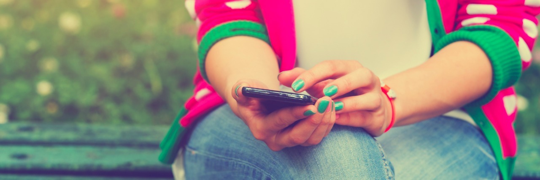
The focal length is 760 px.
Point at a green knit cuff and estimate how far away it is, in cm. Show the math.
Position in the image: (494, 52)
Endpoints: (466, 27), (514, 83)
Apparent size = sqrt((514 - 466)^2 + (83 - 27)^2) = 74 px
Real size: about 11.5 cm
Depth = focal length * real size / apparent size = 760 * 11.5 / 74 = 118.1 cm
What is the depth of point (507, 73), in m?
1.201
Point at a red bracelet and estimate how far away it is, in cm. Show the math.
Position in the image: (391, 99)
Endpoints: (385, 83), (391, 127)
Apparent size = sqrt((391 - 385)^2 + (127 - 83)^2) = 44 px
Real size: about 6.4 cm
Depth = focal length * real size / apparent size = 760 * 6.4 / 44 = 110.5 cm
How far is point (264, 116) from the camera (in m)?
1.033
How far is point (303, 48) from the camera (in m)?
1.291
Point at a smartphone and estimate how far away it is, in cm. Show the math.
Position in the image: (279, 96)
Endpoints: (242, 91), (316, 101)
Apparent size = sqrt((316 - 242)^2 + (101 - 91)^2) = 75 px
Real size: about 9.3 cm
Depth = focal length * real size / apparent size = 760 * 9.3 / 75 = 94.2 cm
